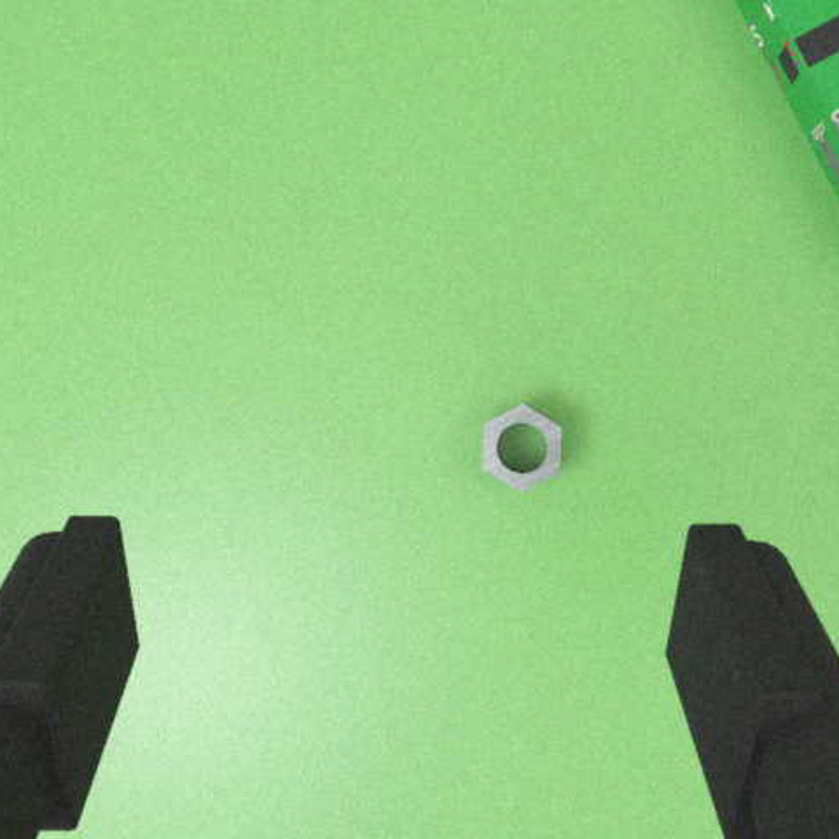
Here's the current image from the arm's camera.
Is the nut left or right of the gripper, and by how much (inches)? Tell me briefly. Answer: It's 1.0 inches to the right.
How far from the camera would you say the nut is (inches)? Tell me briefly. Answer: Depth: 9.7 inches.
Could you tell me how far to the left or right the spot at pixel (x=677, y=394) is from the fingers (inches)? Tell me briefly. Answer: 2.7 inches to the right, more or less.
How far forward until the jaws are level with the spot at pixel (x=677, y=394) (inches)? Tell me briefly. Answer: 4.5 inches along the approach axis.
